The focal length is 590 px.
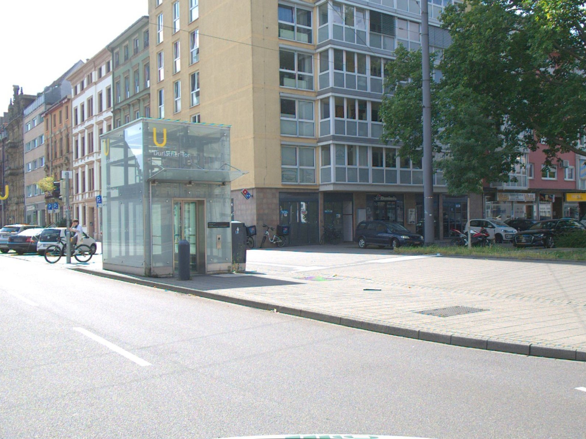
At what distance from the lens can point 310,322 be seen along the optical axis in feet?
31.9

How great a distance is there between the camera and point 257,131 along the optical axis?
33.6 m

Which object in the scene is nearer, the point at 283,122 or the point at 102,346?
the point at 102,346

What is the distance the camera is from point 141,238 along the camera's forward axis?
16.7m

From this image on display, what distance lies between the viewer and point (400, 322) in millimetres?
9090

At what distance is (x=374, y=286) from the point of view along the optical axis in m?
14.3

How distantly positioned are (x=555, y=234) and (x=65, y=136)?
55.7 metres

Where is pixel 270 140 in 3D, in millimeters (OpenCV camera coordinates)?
(-1293, -4347, 34043)

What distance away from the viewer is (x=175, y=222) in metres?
16.9

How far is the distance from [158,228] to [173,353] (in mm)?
9557

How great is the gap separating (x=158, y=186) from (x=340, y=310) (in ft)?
27.1

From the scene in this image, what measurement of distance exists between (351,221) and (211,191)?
69.6 feet

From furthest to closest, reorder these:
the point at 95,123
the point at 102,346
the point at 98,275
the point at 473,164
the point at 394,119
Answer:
the point at 95,123, the point at 394,119, the point at 473,164, the point at 98,275, the point at 102,346

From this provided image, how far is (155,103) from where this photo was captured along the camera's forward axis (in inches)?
1779

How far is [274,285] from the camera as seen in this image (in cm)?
1460

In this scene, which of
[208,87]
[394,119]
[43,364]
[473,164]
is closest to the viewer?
[43,364]

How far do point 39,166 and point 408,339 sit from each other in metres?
79.9

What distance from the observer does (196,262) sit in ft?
59.0

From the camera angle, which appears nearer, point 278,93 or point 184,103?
point 278,93

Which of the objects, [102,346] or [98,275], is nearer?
[102,346]

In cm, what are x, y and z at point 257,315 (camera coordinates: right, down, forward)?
(-62, 161, 1045)

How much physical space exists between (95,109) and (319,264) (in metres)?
44.2

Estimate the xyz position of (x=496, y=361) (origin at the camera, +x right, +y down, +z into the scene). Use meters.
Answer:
(2.37, 1.57, 6.85)
